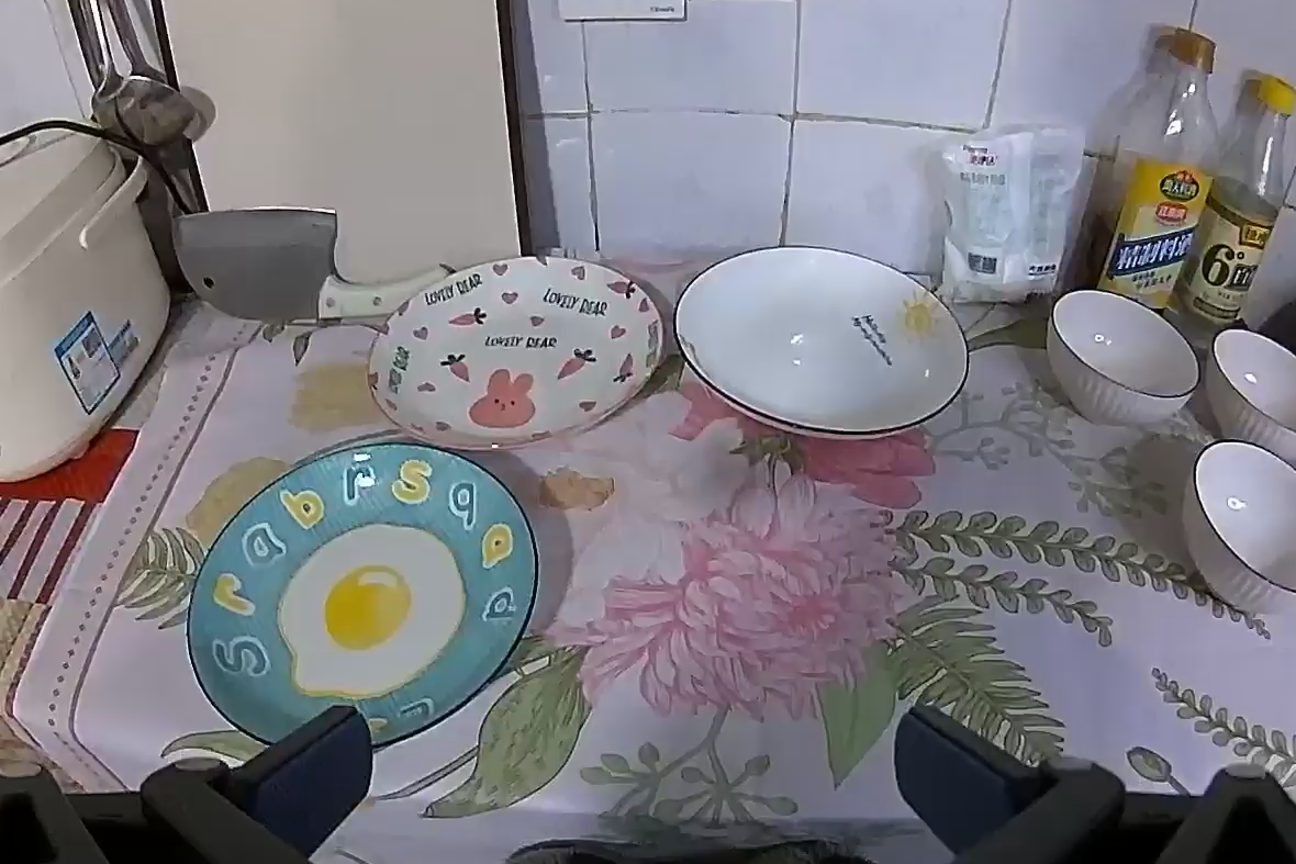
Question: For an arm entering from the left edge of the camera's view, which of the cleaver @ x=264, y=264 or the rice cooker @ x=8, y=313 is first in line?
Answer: the rice cooker

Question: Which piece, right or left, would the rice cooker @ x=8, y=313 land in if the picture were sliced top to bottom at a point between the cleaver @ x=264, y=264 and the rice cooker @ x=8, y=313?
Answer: left

